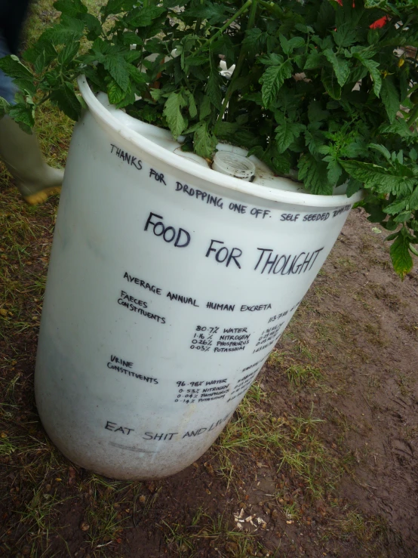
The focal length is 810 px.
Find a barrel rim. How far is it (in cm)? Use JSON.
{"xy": [207, 171], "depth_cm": 151.3}
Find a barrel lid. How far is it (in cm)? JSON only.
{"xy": [223, 162], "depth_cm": 160.2}
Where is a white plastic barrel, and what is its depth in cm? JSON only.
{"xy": [165, 291], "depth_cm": 166.6}
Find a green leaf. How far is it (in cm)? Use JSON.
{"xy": [377, 177], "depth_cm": 154.6}
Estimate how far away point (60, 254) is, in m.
1.825
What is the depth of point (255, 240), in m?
1.603
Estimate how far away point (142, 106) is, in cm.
169.7
